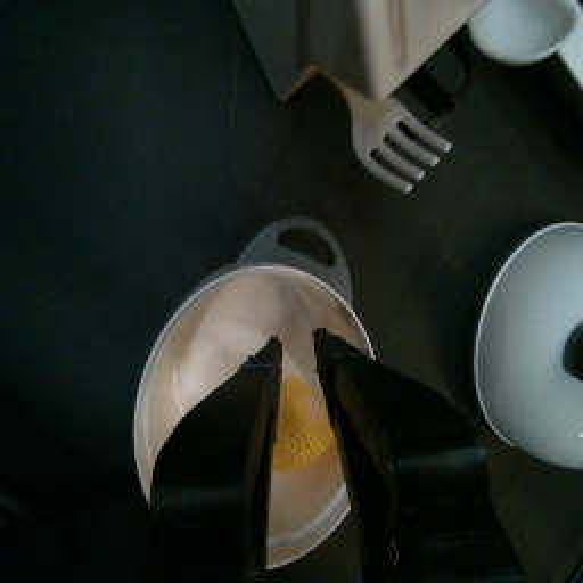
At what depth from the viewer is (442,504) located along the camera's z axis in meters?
0.07

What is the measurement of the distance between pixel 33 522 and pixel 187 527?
0.638ft

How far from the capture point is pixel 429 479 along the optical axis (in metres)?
0.07

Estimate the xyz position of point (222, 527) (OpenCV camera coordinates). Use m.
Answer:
(-0.014, 0.034, 0.069)

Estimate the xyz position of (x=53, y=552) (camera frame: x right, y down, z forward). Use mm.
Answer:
(-139, 113, 206)

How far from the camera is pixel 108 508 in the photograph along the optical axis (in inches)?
8.18

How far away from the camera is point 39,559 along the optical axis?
206mm

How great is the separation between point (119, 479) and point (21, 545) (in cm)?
6.1

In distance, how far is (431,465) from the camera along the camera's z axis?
0.233ft

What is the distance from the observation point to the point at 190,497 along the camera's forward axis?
69 millimetres

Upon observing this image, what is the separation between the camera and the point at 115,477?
20.5 cm

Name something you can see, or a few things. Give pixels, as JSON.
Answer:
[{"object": "white bowl", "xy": [217, 342]}, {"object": "fork", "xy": [406, 149]}]

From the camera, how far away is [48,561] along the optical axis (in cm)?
20.7
